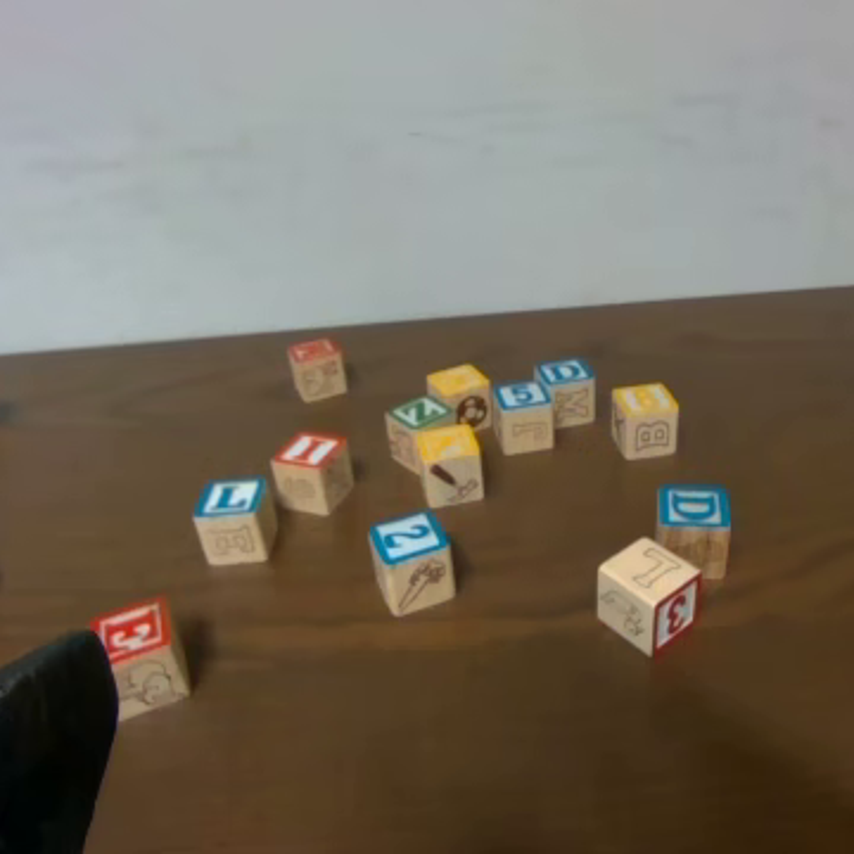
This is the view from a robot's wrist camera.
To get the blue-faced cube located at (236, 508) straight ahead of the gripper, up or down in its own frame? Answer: Move the gripper down.
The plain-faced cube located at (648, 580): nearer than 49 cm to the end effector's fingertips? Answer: yes
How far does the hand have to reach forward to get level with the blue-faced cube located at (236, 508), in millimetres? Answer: Approximately 250 mm.
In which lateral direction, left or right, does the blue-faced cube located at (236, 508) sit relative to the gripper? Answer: Hmm, left.
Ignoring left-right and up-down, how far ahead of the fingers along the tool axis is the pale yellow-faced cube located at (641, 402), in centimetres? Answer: 33.3 cm from the fingertips.
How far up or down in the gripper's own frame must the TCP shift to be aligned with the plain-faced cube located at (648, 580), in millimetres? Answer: Move the gripper 117 mm down.
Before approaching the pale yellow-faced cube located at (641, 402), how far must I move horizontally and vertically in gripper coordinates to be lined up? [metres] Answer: It's 0.080 m right and 0.100 m down.
